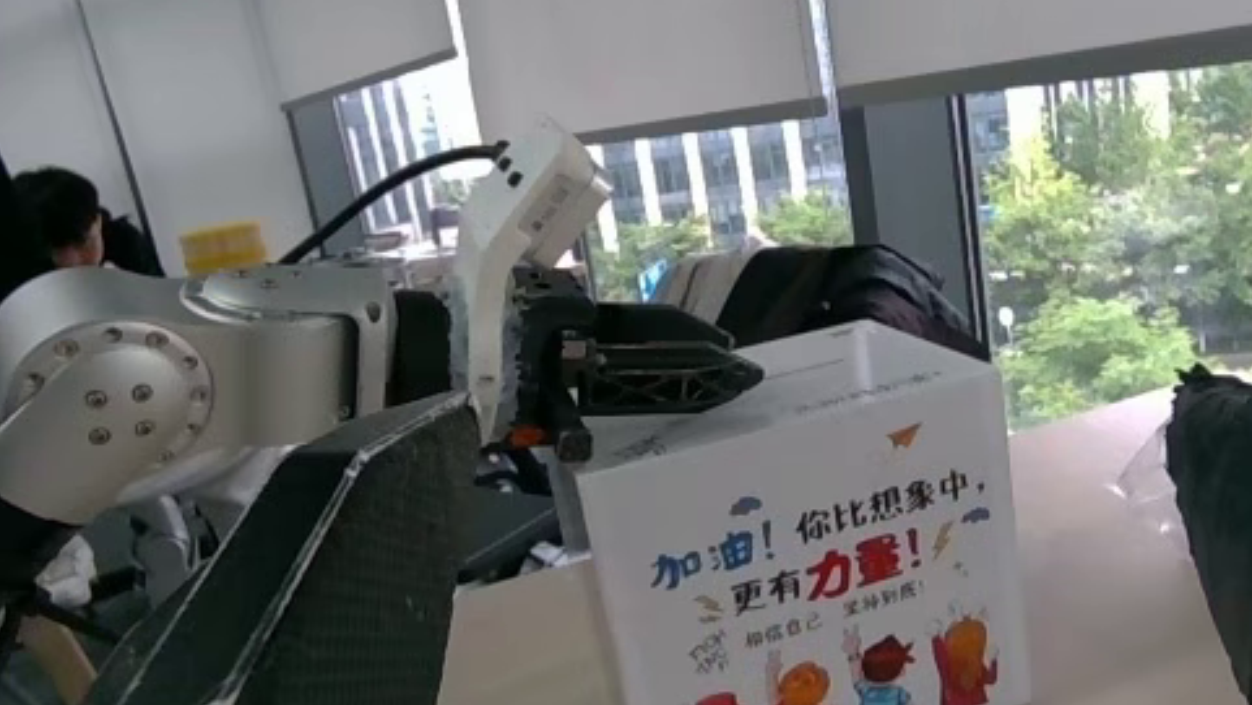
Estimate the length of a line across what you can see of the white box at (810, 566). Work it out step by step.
True size ≈ 14.8 cm
Opposite edges: (605, 612), (1014, 521)
Apparent size = √((1014 - 605)² + (612 - 521)²) = 419 px
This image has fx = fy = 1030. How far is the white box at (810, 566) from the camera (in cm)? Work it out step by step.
Distance from the camera = focal length × true size / apparent size = 1030 × 14.8 / 419 = 36.4 cm
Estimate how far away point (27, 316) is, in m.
0.281
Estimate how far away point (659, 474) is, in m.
0.322
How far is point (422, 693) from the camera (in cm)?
8.1
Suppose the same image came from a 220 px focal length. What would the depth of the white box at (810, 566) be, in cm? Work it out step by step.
Distance from the camera = focal length × true size / apparent size = 220 × 14.8 / 419 = 7.8 cm
